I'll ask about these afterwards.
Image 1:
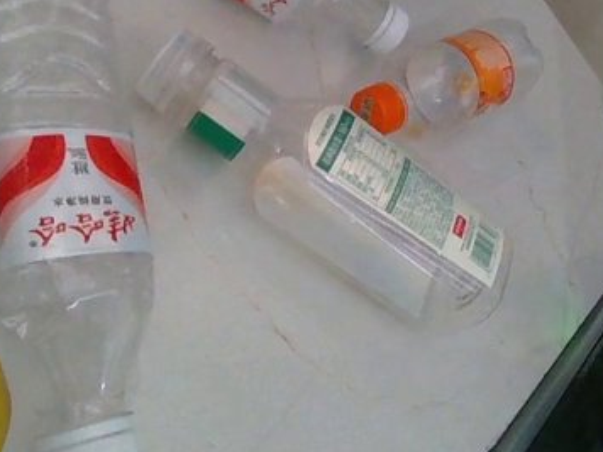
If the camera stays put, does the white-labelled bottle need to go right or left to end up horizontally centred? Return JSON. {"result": "right"}
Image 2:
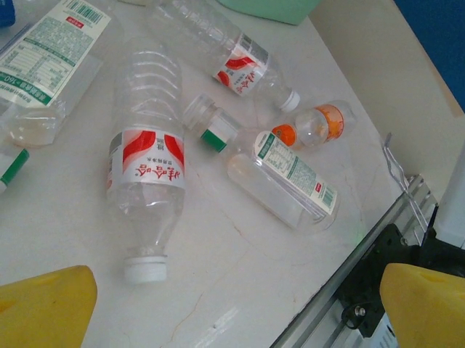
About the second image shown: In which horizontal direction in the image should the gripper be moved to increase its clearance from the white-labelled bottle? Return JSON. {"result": "right"}
